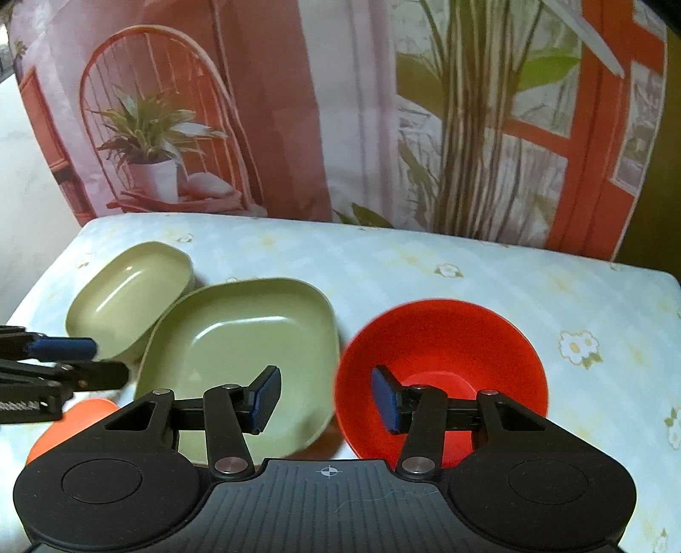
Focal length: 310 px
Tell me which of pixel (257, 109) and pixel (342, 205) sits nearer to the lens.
Pixel (257, 109).
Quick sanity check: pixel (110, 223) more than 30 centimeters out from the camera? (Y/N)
Y.
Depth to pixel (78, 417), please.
Roughly 18.5 centimeters.
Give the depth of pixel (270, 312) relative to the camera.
Roughly 25.4 centimeters.
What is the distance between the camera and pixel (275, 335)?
Roughly 24.5 centimeters.
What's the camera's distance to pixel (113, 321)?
Roughly 28.4 centimeters.
